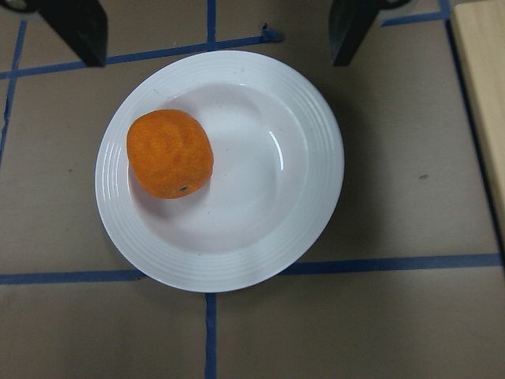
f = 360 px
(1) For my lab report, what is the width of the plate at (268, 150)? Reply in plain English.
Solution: 237 millimetres wide.
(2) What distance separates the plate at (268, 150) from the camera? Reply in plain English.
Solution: It's about 358 millimetres away.
